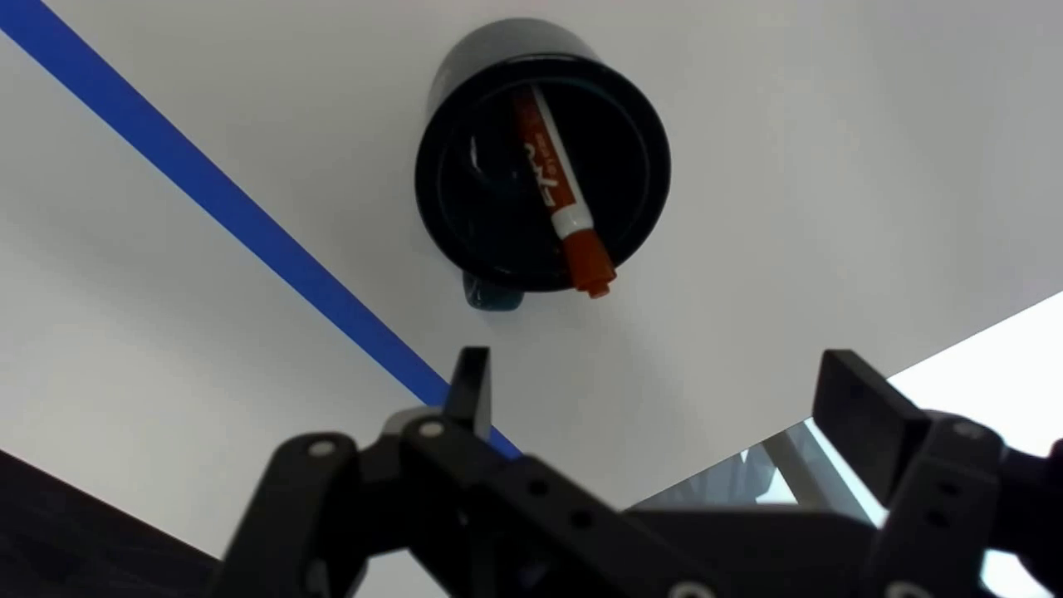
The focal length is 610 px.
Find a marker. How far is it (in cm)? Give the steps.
Location: (549, 170)
Opposite edges: (518, 96), (601, 296)
Apparent size = sqrt((601 - 518)^2 + (296 - 96)^2) = 217 px
Real size: about 9.5 cm
Distance from the camera = focal length * real size / apparent size = 610 * 9.5 / 217 = 26.7 cm
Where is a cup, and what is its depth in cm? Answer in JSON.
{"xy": [516, 40], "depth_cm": 24.0}
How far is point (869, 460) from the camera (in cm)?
13.4
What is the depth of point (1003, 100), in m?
0.34
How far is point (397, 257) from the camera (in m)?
0.35
